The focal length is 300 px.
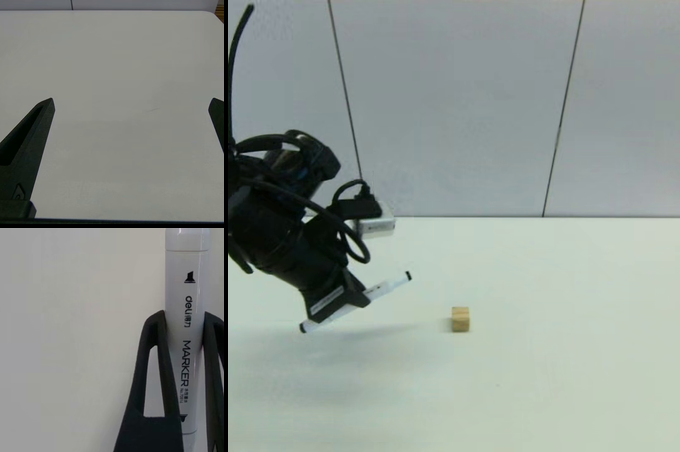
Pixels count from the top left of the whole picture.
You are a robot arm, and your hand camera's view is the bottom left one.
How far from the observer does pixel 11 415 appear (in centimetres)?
24.8

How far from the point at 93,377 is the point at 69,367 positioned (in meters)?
0.019

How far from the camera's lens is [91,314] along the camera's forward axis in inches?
8.40

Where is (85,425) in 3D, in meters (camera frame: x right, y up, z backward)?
(-0.019, -0.064, -0.233)

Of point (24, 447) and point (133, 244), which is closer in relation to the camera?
point (133, 244)

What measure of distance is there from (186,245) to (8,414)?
0.198 m

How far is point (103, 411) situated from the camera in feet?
0.743

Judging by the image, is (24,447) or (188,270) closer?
(188,270)

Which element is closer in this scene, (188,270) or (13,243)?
(188,270)

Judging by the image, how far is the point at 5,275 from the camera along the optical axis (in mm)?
224

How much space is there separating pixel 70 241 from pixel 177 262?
0.113 metres

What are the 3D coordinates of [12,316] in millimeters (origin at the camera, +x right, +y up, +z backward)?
(-70, 17, -230)

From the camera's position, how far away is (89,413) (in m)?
0.230

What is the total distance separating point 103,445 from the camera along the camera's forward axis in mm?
232

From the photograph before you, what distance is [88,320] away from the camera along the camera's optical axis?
0.215m

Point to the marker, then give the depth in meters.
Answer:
[186,276], 0.114 meters

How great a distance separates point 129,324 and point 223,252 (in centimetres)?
7.8

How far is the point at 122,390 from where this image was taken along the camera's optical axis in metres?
0.219
